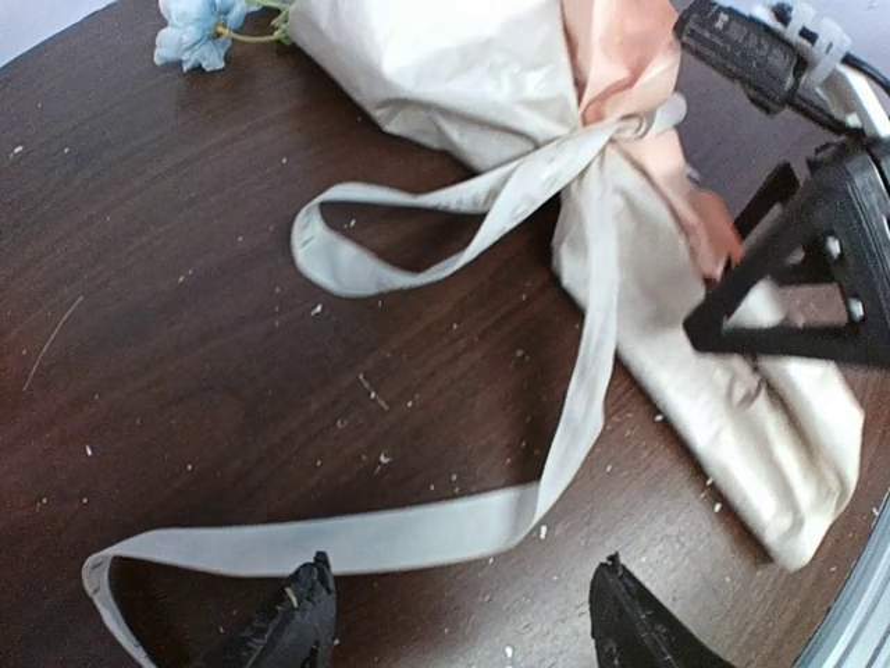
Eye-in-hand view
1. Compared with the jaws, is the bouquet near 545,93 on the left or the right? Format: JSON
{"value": "right"}
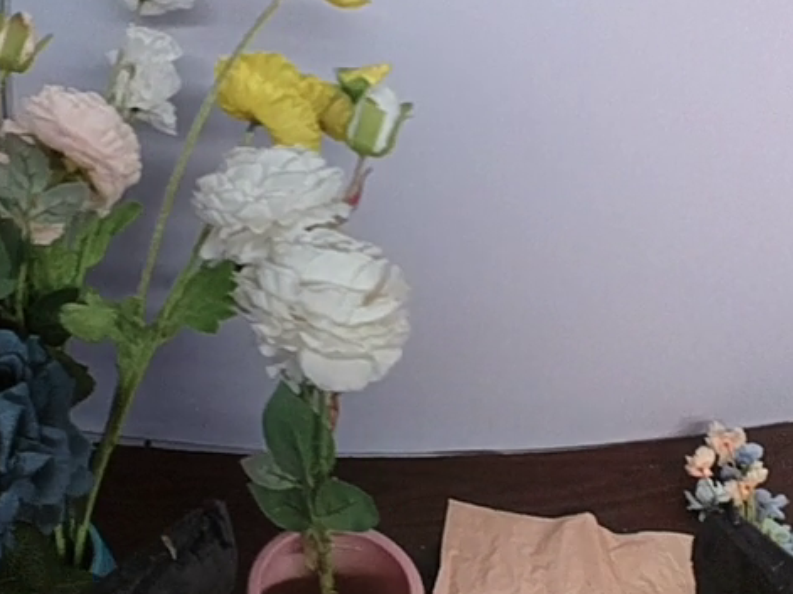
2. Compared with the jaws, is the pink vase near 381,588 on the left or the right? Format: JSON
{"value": "left"}
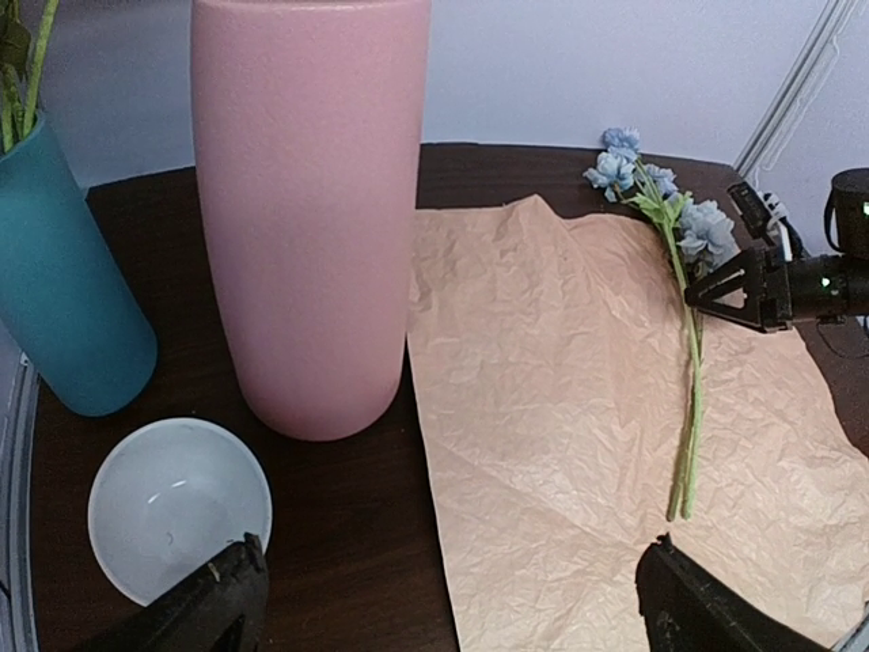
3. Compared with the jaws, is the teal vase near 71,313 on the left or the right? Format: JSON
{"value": "left"}
